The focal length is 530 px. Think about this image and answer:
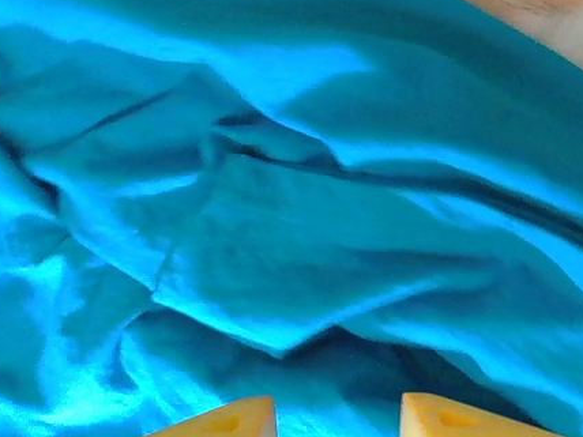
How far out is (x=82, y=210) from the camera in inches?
8.72

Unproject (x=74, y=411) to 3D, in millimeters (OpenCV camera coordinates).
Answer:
(-106, 95, 267)

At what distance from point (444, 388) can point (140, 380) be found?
0.125 metres

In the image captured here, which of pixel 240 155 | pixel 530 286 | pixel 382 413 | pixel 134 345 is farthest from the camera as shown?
pixel 134 345

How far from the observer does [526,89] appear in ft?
0.505

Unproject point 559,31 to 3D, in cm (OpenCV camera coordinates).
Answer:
(8.6, -6.0, 16.4)

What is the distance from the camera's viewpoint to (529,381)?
0.492 feet

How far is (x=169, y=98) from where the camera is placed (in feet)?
0.709

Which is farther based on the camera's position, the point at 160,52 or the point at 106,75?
the point at 106,75

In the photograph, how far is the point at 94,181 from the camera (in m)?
0.217

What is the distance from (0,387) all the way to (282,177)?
0.700 feet

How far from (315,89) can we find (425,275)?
6.9cm

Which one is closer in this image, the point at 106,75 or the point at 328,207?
the point at 328,207

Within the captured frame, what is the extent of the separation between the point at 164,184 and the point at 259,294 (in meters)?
0.059

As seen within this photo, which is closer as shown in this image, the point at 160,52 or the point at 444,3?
the point at 444,3

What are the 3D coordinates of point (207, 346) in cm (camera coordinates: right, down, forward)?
(-3.2, 5.0, 21.0)

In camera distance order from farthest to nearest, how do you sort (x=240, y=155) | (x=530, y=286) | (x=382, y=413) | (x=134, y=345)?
1. (x=134, y=345)
2. (x=240, y=155)
3. (x=382, y=413)
4. (x=530, y=286)

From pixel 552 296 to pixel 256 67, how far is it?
0.383ft

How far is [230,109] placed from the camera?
0.205 meters

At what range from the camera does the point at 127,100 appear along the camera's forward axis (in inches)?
8.83

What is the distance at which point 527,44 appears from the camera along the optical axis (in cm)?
15.9

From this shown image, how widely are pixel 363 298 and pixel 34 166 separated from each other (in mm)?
153

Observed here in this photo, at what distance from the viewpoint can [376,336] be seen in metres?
0.172
